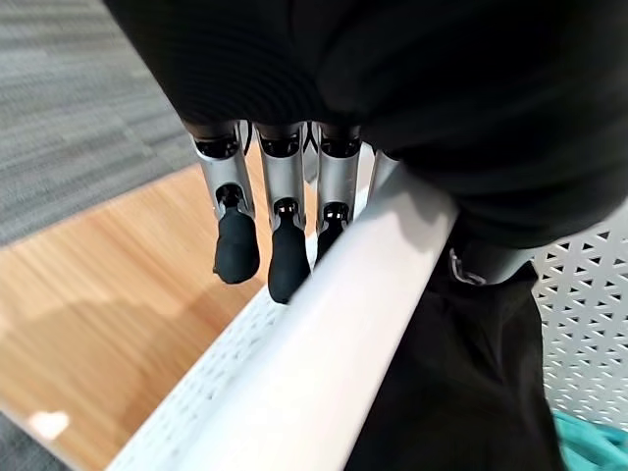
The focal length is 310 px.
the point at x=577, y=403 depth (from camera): 11 inches
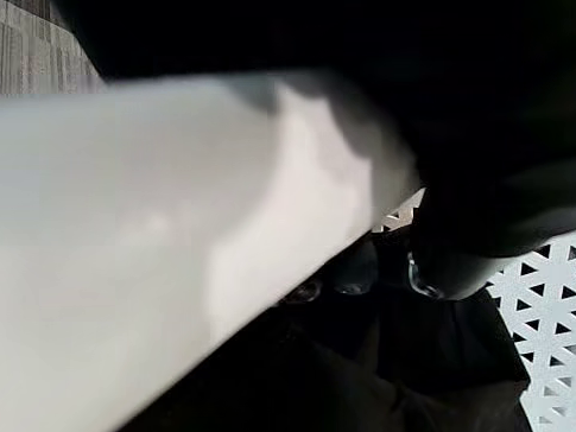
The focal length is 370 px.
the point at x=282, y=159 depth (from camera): 3 inches
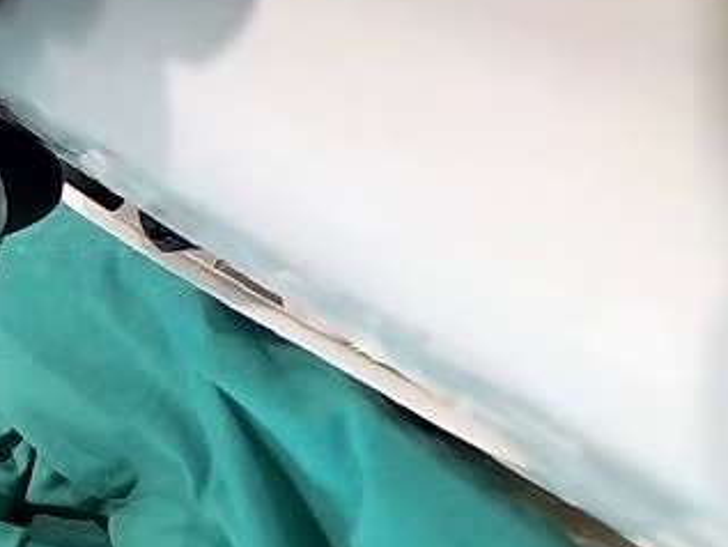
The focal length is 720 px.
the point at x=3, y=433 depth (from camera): 6 inches
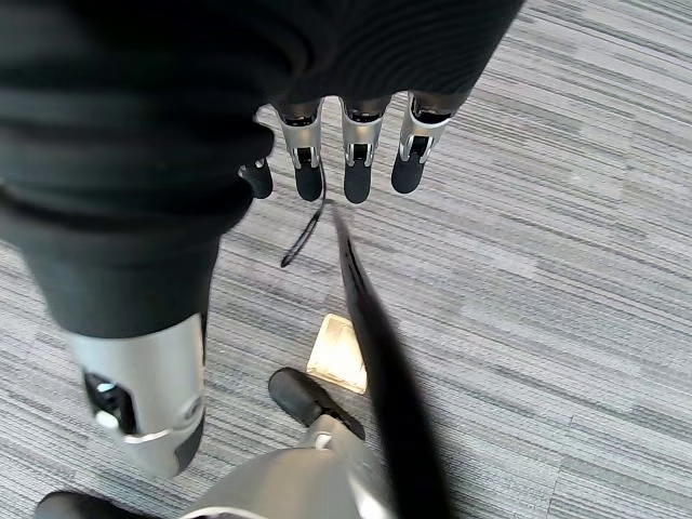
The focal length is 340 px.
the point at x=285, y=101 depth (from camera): 3 inches
